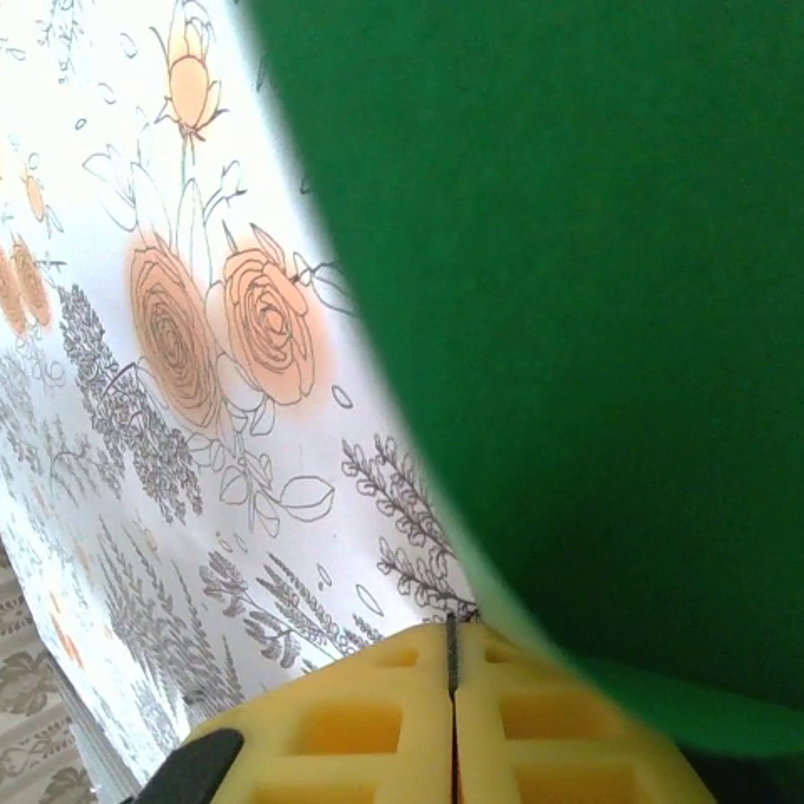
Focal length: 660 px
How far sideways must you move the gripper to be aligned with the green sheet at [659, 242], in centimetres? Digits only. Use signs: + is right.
1.6
